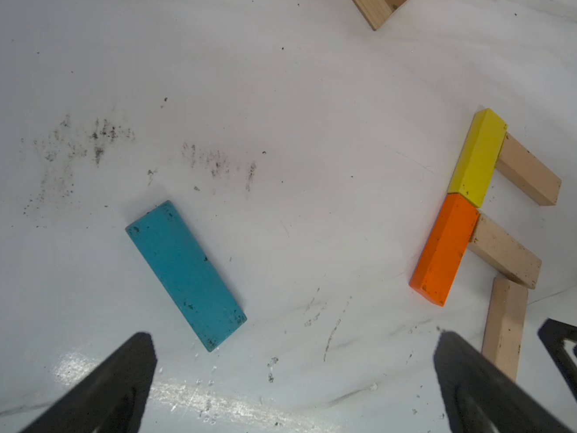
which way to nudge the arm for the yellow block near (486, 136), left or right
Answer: right
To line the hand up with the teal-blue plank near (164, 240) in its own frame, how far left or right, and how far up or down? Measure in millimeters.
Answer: left: 81 mm, down: 24 mm
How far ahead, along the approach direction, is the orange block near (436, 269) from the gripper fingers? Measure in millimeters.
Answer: roughly 128 mm
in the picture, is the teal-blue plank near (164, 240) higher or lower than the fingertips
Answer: higher
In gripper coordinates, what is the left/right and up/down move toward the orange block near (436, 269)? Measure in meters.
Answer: right: 0.117 m, down: 0.084 m
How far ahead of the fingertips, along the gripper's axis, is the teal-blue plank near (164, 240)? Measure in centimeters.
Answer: roughly 8.6 cm
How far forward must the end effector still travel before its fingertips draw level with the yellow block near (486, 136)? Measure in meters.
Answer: roughly 0.207 m
